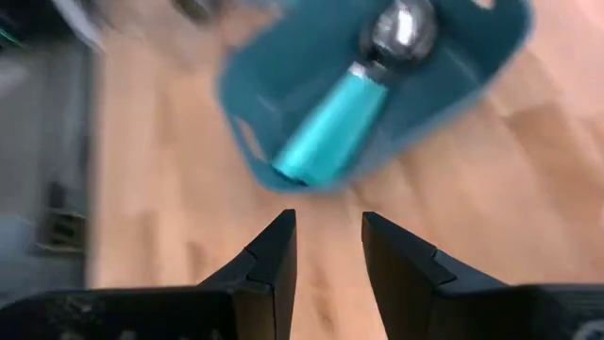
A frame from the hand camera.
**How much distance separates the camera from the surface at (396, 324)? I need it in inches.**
3.0 inches.

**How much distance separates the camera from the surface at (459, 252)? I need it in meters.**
I'd say 0.225 meters.

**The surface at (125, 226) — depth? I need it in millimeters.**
The surface at (125, 226) sits about 345 millimeters away.

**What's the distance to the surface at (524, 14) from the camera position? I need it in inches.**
That's 7.0 inches.

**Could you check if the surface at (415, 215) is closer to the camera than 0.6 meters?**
yes

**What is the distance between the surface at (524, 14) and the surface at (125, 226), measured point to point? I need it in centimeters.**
Around 40.5 centimeters.

